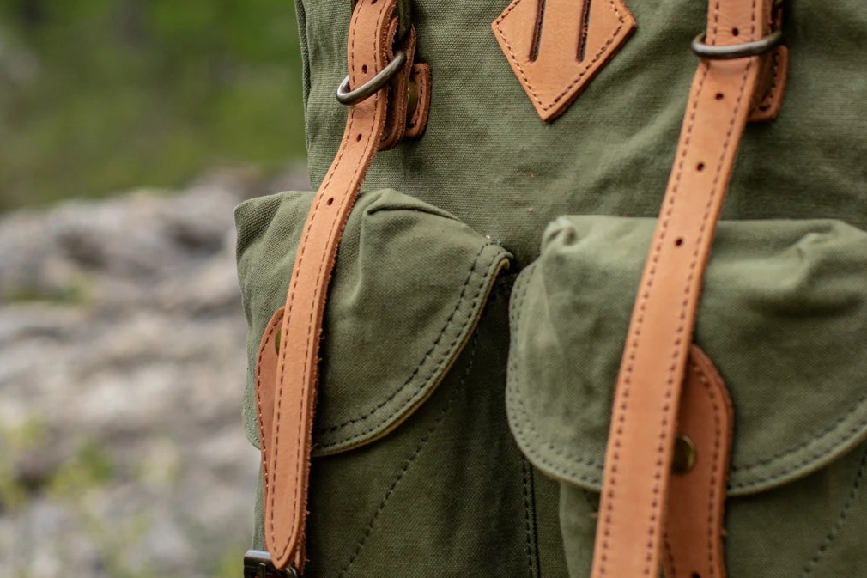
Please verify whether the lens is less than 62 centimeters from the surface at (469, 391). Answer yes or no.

no

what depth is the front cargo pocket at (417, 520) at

93.3 centimeters

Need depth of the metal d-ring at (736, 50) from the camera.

86.5 centimeters

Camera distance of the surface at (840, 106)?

86.9 centimeters

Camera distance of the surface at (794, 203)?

87.8 centimeters

